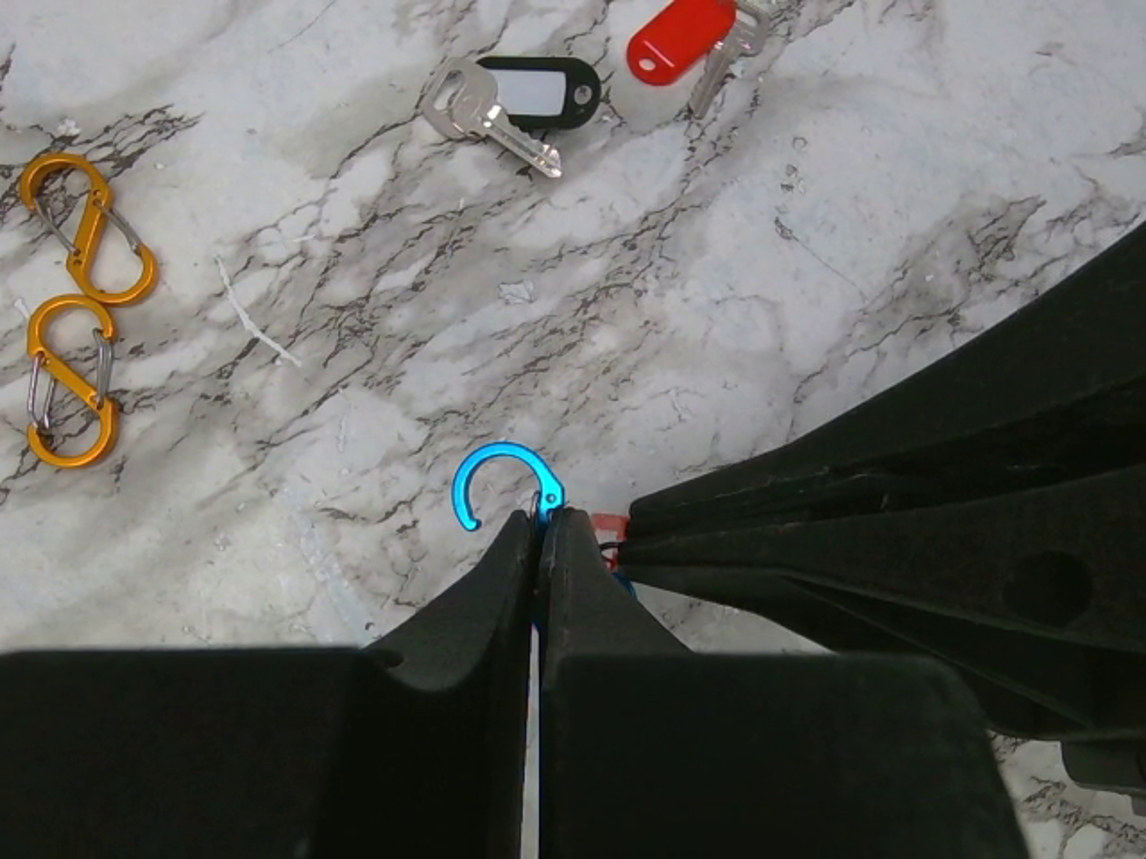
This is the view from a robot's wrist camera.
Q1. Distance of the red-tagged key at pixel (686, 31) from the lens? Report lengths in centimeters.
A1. About 25.2 centimetres.

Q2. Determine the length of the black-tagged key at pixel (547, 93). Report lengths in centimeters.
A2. About 3.5 centimetres.

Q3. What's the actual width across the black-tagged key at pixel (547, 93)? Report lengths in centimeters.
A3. About 2.3 centimetres.

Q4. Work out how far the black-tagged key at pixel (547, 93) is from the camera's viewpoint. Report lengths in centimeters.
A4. About 22.8 centimetres.

